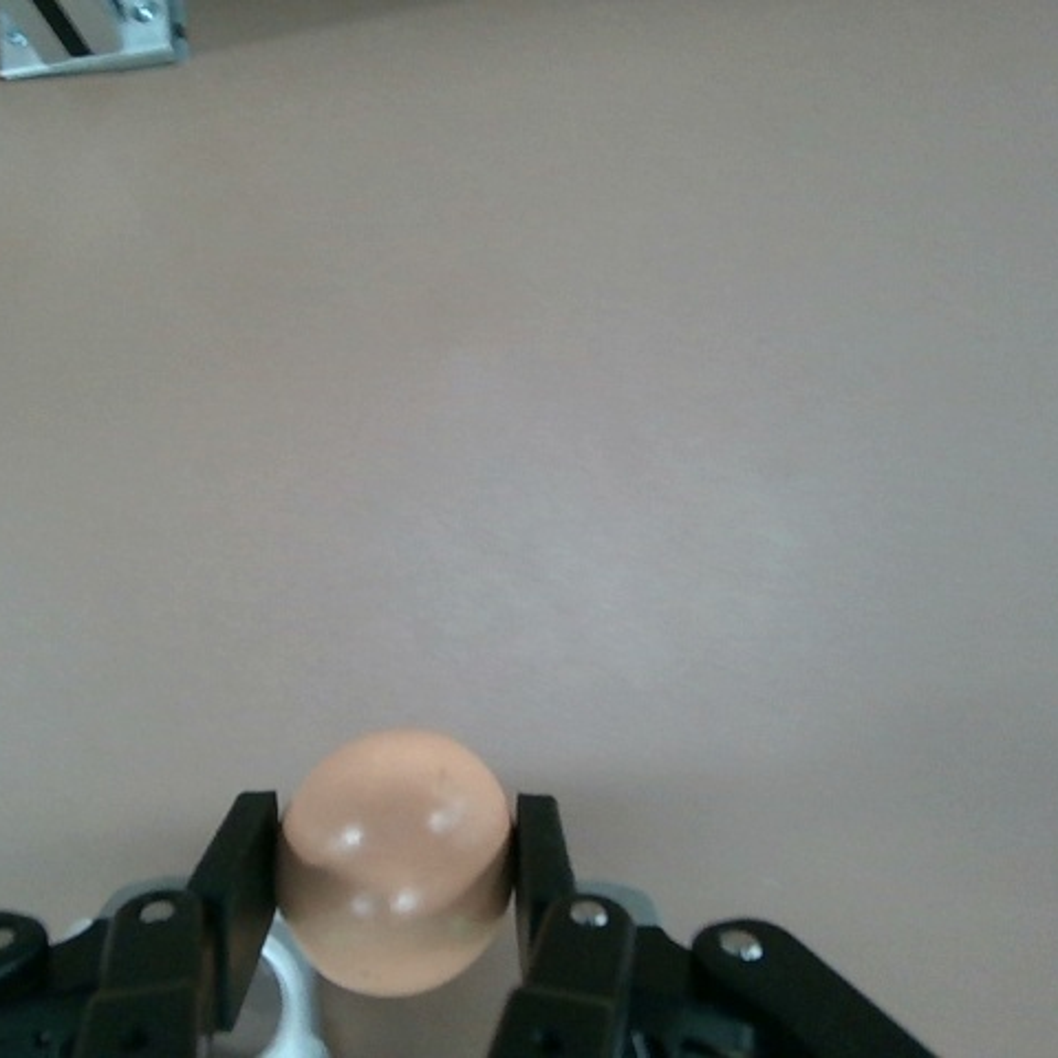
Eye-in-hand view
the egg at [395, 832] grasp width = 3.9 cm
the egg at [395, 832] depth value = 13.6 cm
